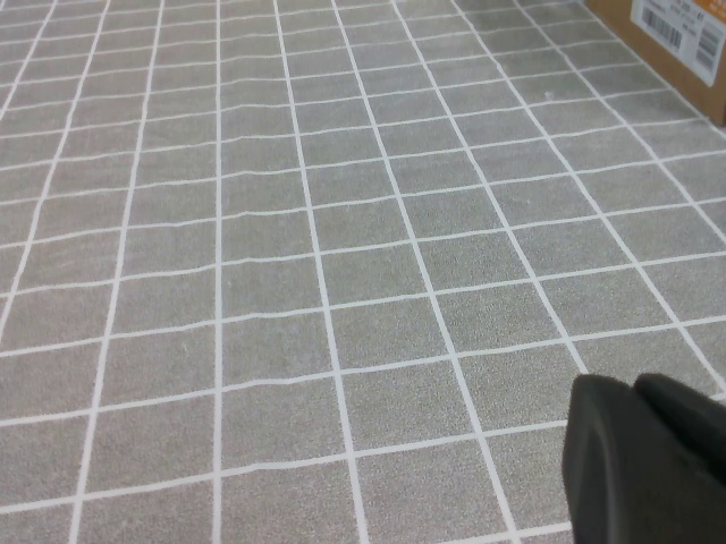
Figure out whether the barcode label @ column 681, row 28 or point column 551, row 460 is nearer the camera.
Point column 551, row 460

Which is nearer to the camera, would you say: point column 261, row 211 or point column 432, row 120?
Point column 261, row 211

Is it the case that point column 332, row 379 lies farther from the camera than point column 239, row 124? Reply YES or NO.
NO

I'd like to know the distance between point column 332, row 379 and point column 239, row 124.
Approx. 20.3 cm

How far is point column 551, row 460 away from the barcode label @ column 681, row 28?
Approx. 28.4 cm

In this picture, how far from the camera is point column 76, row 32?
Approx. 51.7 cm

